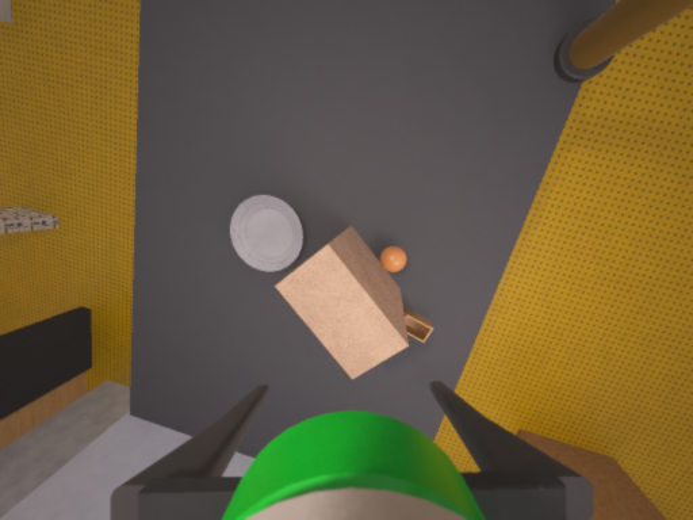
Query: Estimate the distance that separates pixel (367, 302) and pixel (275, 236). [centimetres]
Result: Roughly 35 centimeters.
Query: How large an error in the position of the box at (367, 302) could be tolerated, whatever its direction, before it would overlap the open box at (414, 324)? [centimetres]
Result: Roughly 5 centimeters.
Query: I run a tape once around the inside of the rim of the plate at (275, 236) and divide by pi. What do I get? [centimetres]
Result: Roughly 18 centimeters.
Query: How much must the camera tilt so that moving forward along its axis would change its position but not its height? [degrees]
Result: Roughly 74°.
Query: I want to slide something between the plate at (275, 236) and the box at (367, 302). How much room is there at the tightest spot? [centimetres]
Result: Roughly 3 centimeters.
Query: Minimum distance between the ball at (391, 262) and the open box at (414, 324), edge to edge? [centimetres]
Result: Roughly 10 centimeters.
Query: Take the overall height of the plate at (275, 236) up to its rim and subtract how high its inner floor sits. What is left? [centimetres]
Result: Roughly 2 centimeters.
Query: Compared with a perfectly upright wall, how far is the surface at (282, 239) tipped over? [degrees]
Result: Roughly 90°.
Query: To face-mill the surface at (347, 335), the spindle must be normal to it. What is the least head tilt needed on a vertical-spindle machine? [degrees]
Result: Roughly 0°.
